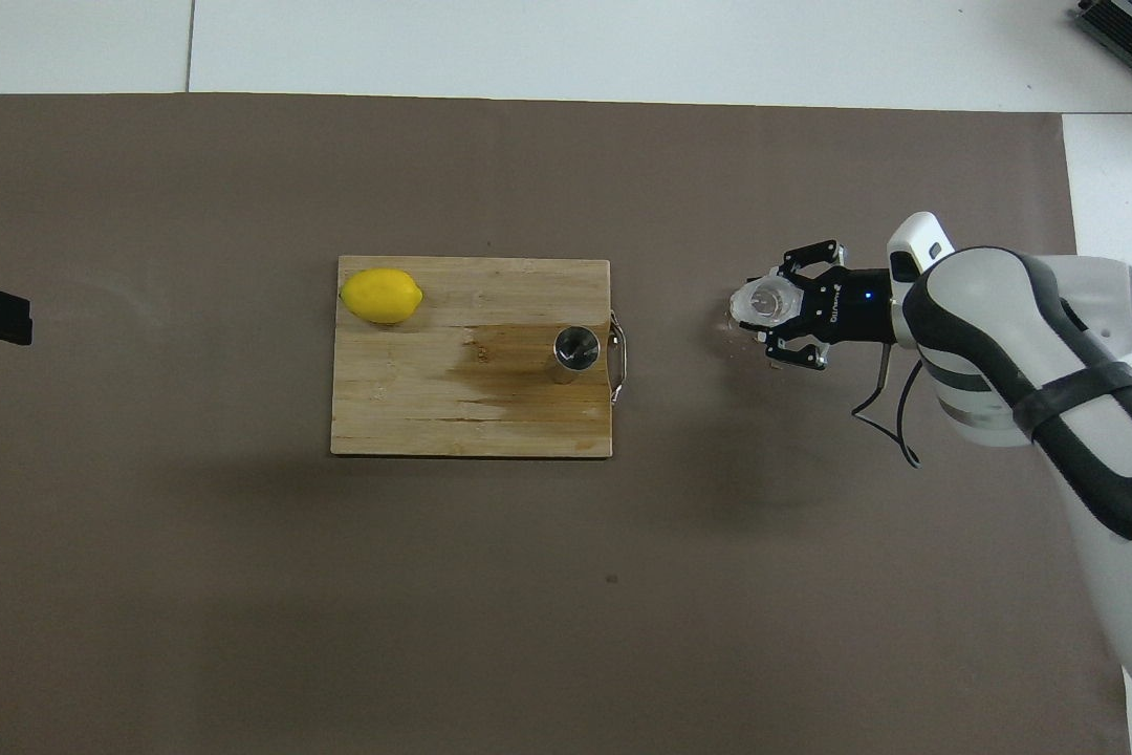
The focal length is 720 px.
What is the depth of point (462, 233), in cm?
90.8
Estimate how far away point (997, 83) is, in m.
0.936
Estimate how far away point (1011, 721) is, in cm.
83.1
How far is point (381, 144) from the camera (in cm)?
92.5
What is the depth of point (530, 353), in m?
0.866
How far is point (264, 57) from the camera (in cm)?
93.9
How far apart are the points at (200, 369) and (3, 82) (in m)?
0.468
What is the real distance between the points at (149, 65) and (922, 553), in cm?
114.5
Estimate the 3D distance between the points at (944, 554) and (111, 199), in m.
1.107
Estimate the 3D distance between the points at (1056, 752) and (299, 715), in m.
0.871
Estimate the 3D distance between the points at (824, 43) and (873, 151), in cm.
16.3
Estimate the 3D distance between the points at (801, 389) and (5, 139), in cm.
105.8
